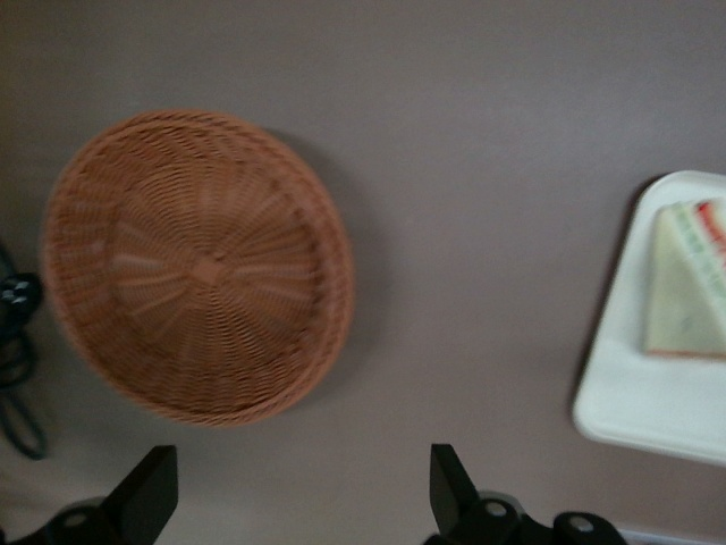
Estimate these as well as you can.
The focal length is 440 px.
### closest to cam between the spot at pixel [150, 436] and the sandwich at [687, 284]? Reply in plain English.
Of the spot at pixel [150, 436] and the sandwich at [687, 284], the shallower in depth is the sandwich at [687, 284].

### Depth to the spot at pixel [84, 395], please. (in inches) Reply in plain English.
The spot at pixel [84, 395] appears at a camera distance of 19.3 inches.

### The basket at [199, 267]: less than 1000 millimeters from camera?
Yes.

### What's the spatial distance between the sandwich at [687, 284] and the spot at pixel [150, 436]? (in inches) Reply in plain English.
The Euclidean distance from the sandwich at [687, 284] to the spot at pixel [150, 436] measures 22.6 inches.

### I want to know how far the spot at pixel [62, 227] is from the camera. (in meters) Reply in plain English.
The spot at pixel [62, 227] has a depth from the camera of 0.399 meters.

